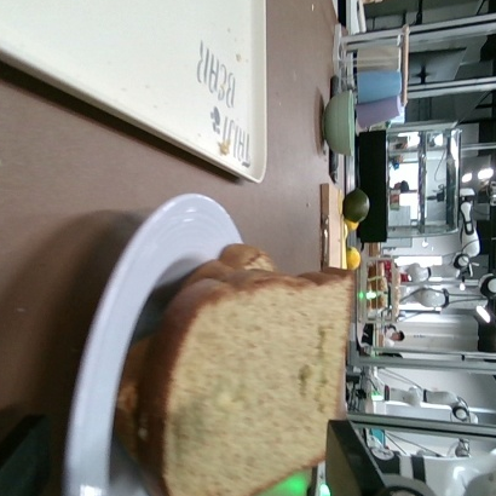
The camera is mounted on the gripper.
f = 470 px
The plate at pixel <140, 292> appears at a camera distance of 18.0 centimeters.
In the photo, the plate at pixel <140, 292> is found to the left of the gripper.
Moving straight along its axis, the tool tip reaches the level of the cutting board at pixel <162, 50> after 11.6 centimeters.
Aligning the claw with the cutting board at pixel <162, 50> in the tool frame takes 2.2 centimeters left and 17.6 centimeters up.
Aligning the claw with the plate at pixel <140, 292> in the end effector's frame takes 2.0 centimeters left and 5.1 centimeters up.
